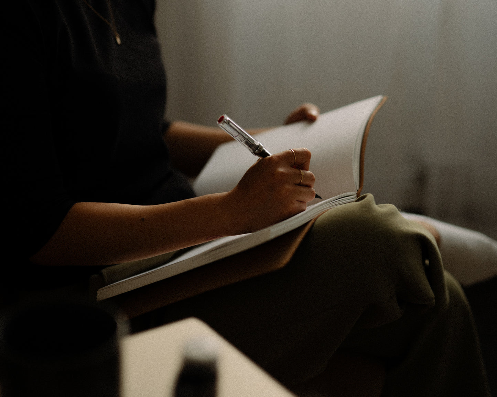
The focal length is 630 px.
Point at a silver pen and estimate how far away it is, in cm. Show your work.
Pixel: (244, 138)
Edges: (218, 118), (321, 197)
Apparent size = sqrt((321 - 218)**2 + (197 - 118)**2) = 130 px
Physical size ~ 12.0 cm
Depth = focal length * physical size / apparent size = 630 * 12.0 / 130 = 58.2 cm
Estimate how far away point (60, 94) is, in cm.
59.8
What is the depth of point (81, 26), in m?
0.62
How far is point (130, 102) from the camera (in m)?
0.66
